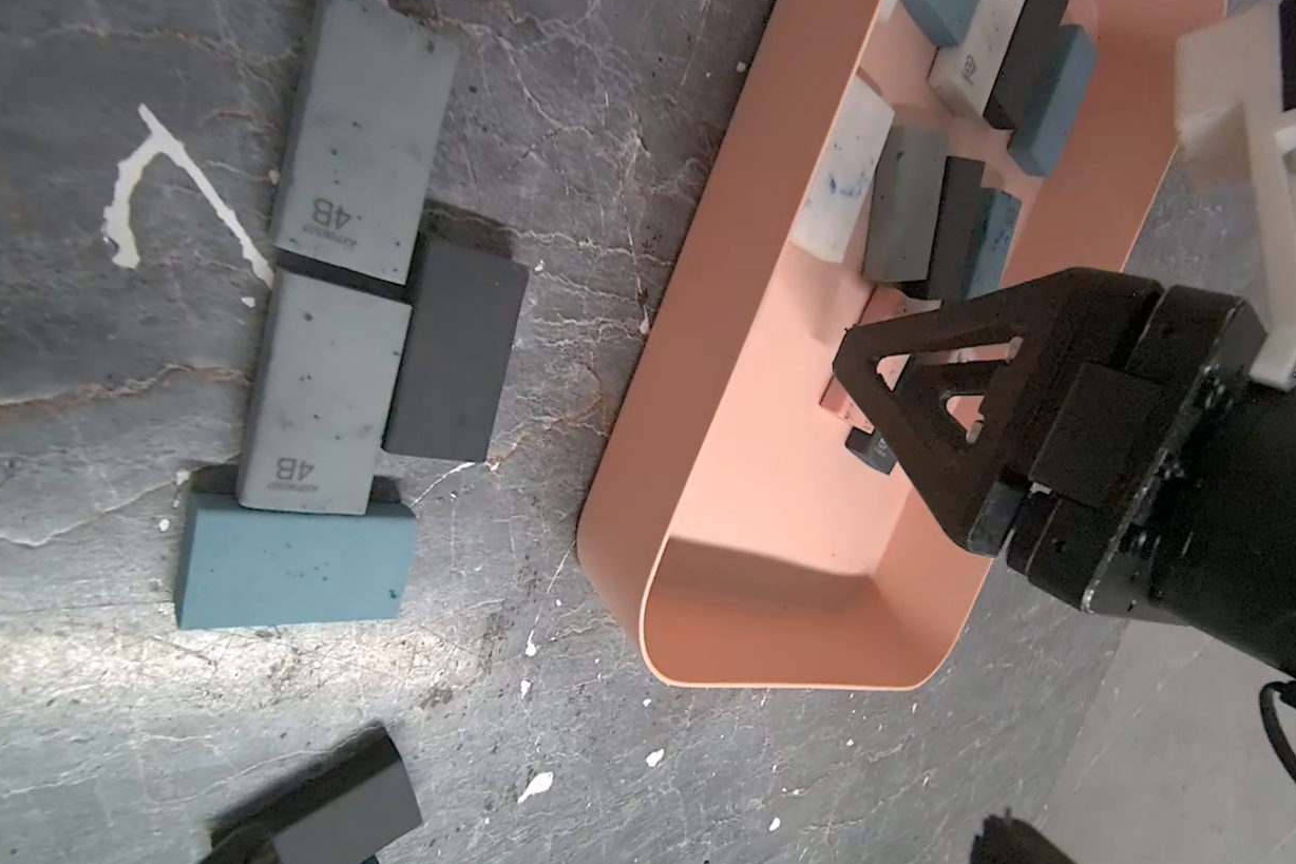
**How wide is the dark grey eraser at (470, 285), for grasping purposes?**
Roughly 2.3 centimeters.

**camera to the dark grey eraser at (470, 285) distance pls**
The depth is 15.2 centimeters.

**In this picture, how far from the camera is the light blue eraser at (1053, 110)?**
26.2 centimeters.

